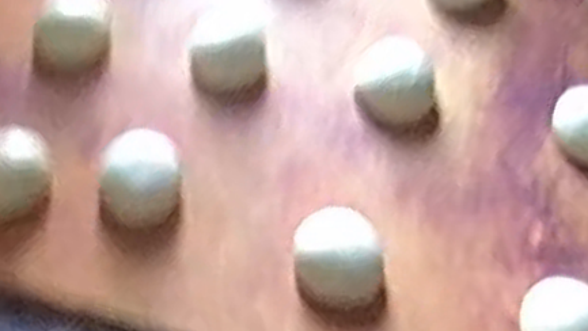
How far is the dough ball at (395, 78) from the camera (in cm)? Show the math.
Edges: (395, 35), (395, 131)
Physical size ≈ 5.2 cm
Size in pixels = 131 − 35 = 96 px
Focal length ≈ 1050 px
Depth = focal length × physical size ÷ size in pixels = 1050 × 5.2 ÷ 96 = 56.9 cm
